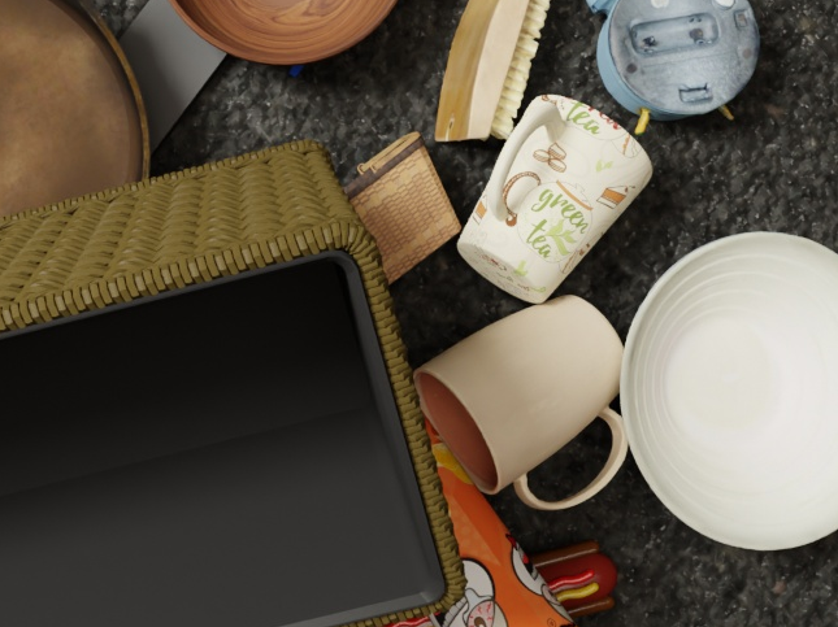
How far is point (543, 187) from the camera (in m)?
0.621
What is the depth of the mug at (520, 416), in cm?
67.3
